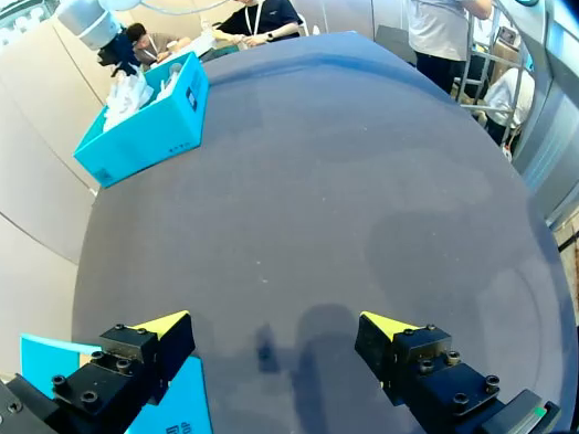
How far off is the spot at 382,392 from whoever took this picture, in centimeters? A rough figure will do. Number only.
19

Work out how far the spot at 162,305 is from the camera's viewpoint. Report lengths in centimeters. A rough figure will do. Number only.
29

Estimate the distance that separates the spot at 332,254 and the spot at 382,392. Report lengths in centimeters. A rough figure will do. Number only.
19

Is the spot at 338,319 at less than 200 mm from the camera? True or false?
False

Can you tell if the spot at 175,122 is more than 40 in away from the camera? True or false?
False

